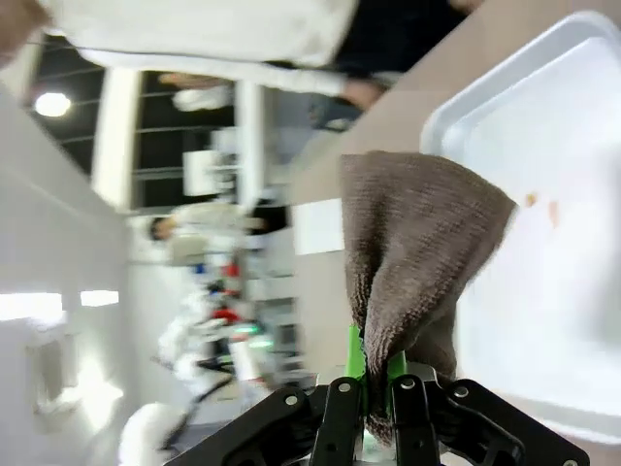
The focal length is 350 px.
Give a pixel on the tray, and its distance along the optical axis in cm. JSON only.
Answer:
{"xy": [572, 320], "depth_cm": 25.2}

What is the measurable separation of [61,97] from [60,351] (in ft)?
12.014

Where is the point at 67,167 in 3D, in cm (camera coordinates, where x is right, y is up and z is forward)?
(-238.0, 76.2, 293.9)

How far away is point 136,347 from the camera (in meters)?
4.730

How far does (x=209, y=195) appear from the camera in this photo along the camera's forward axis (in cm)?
491.6

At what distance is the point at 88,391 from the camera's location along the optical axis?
2.946 meters

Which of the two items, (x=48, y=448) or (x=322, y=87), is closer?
(x=322, y=87)

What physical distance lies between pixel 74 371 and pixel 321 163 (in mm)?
3235

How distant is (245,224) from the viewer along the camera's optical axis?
2.597 meters

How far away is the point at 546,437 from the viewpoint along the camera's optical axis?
0.064m

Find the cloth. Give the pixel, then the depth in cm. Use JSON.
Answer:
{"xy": [416, 243], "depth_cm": 10.6}

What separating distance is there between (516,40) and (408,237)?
0.329 meters

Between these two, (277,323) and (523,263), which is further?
(277,323)

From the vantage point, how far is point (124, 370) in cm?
431.0

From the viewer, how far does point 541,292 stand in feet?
0.950

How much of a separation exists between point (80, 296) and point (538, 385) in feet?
12.702

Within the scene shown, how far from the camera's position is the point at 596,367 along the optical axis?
0.221m

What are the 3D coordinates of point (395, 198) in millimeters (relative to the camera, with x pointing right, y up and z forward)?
(30, 15, 113)
